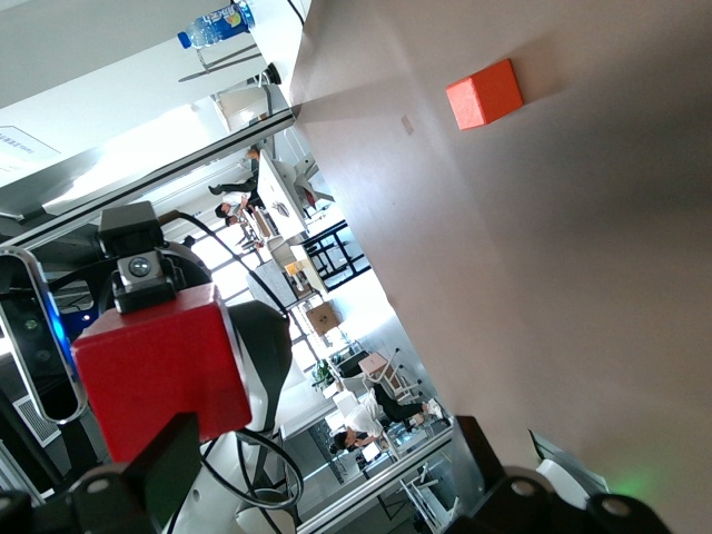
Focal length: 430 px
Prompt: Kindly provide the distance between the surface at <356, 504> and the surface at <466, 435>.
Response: About 1.459 meters apart.

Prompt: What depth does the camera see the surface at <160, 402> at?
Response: Its depth is about 0.160 meters.

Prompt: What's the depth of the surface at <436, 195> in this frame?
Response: 0.707 meters from the camera.

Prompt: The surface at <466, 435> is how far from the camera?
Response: Maybe 0.131 meters.

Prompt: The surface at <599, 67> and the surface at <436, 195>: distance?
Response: Approximately 0.375 meters.

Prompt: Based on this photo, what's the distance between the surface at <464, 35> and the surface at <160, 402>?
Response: Roughly 0.463 meters in a straight line.

